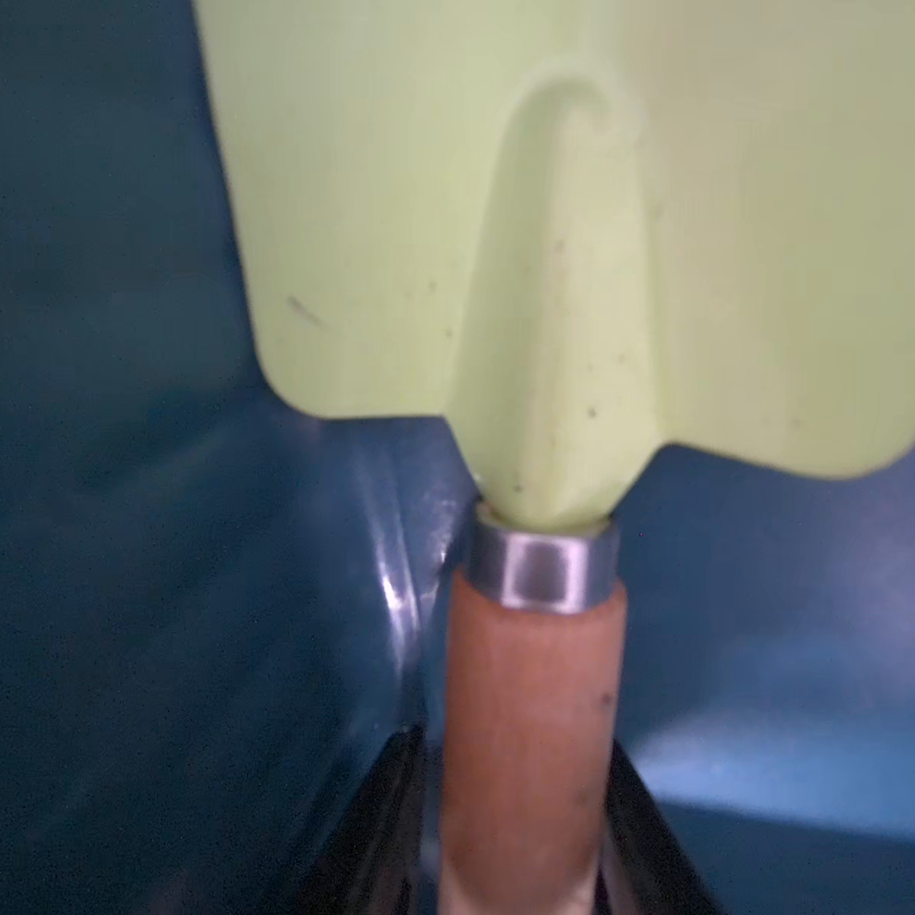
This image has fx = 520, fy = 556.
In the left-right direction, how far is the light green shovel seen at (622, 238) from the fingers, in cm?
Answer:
Best guess: 1.1 centimetres to the right.
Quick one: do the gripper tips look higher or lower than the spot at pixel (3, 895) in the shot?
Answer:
In the shot, the gripper tips appear higher than the spot at pixel (3, 895).
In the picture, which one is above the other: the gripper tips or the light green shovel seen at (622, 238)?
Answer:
The light green shovel seen at (622, 238) appears above the gripper tips in the picture.
